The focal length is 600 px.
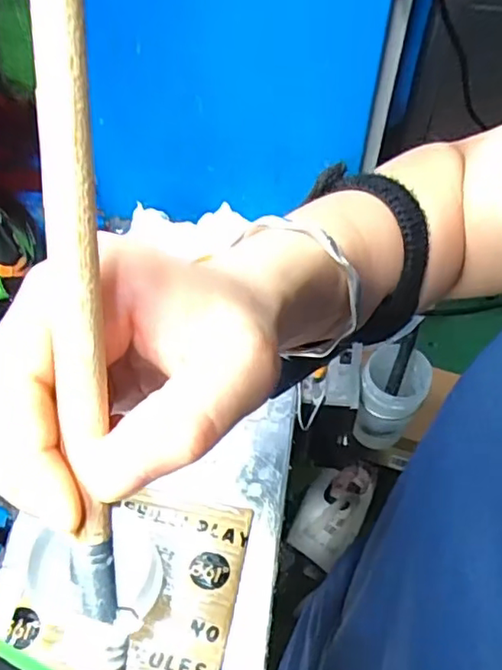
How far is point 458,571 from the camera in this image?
0.539 feet

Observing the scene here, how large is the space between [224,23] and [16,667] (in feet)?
1.81

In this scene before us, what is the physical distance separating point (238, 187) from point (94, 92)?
0.17m

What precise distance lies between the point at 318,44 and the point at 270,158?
0.11 m

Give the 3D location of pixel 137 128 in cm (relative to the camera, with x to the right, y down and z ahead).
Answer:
(-11.4, -19.5, 65.4)

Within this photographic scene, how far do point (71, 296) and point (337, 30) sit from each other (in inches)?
21.27

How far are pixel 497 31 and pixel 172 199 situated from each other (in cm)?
92.3

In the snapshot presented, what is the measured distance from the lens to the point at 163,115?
648mm

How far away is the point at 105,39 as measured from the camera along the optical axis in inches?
22.86

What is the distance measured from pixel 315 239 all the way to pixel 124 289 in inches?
4.17

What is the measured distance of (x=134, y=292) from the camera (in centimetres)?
15.5

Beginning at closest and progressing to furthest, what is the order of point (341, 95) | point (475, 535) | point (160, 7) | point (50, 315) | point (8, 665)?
point (50, 315)
point (475, 535)
point (8, 665)
point (160, 7)
point (341, 95)

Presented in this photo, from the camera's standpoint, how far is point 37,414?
0.14 meters

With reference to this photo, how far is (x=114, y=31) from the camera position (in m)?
0.58

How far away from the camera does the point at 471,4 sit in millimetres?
1310

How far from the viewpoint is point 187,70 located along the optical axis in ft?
2.02

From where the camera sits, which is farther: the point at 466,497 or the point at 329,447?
the point at 329,447

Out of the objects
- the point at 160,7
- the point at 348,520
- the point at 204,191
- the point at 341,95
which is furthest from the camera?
the point at 348,520

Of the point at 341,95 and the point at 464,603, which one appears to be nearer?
the point at 464,603

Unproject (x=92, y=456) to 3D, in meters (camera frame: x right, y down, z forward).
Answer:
(-0.038, 0.030, 0.142)

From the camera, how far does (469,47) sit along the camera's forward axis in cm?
134.6

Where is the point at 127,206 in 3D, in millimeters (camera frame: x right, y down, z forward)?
(-142, -137, 729)

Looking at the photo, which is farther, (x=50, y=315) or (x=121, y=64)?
(x=121, y=64)
